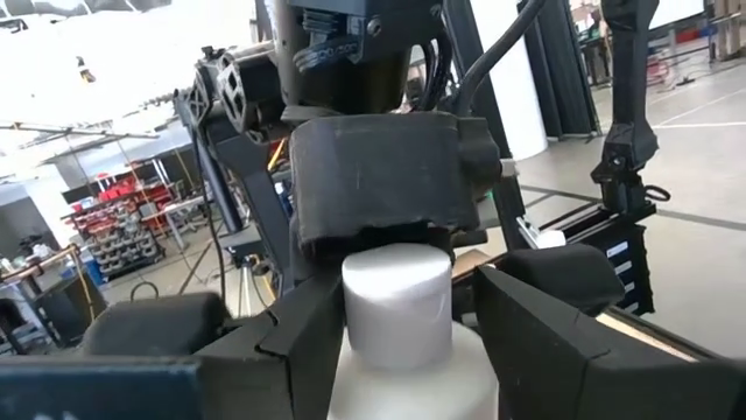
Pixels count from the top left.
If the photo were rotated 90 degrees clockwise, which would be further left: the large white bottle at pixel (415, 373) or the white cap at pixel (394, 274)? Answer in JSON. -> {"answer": "the large white bottle"}
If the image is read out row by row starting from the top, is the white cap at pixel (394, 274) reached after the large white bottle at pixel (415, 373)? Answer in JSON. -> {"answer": "no"}
